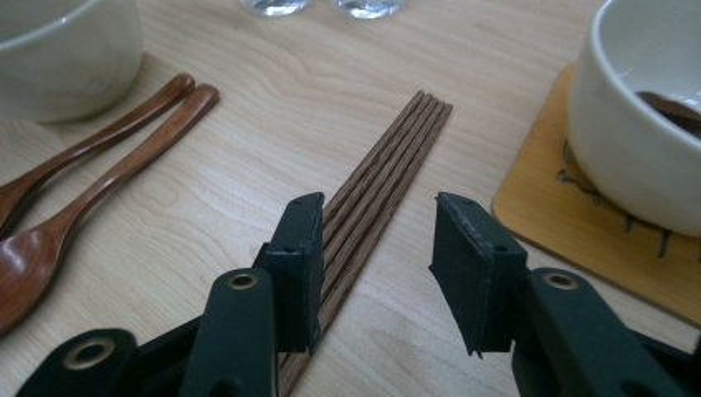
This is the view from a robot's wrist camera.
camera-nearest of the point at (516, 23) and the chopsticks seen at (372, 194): The chopsticks seen at (372, 194).
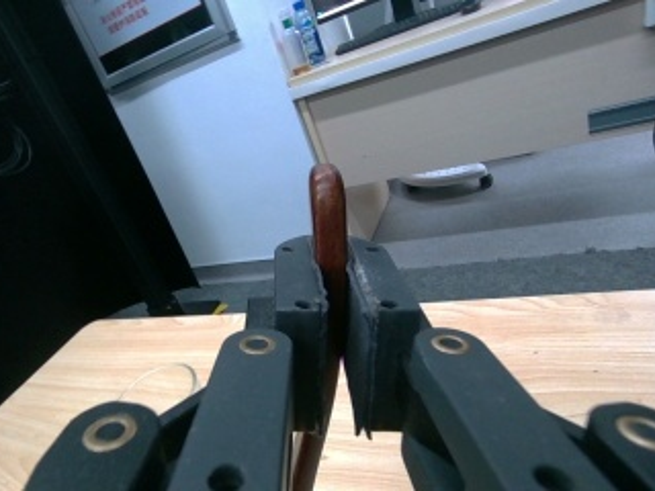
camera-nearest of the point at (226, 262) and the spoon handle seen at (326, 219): The spoon handle seen at (326, 219).
